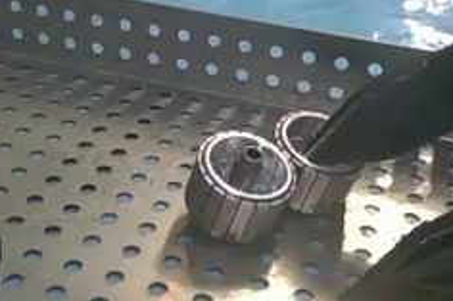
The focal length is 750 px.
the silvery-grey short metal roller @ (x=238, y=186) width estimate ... 3.4 cm
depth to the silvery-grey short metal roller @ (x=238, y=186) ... 27.1 cm
